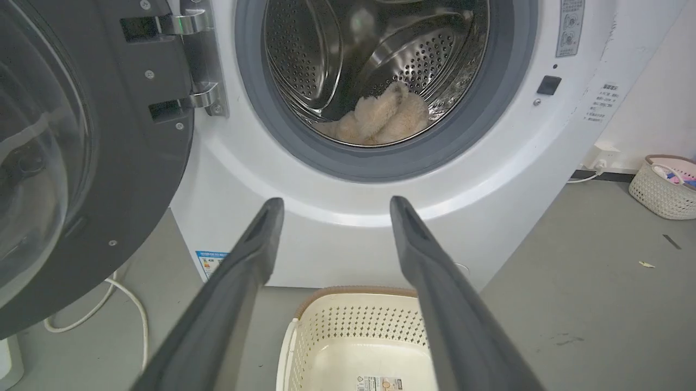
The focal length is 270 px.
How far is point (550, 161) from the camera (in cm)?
36.0
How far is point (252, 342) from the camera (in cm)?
50.4
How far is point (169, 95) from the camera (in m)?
0.26
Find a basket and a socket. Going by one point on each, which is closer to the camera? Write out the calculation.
Basket: at (356, 348), depth ≈ 50.6 cm
Socket: at (602, 151), depth ≈ 94.5 cm
Comparison: 50.6 < 94.5
Closer to the camera: basket
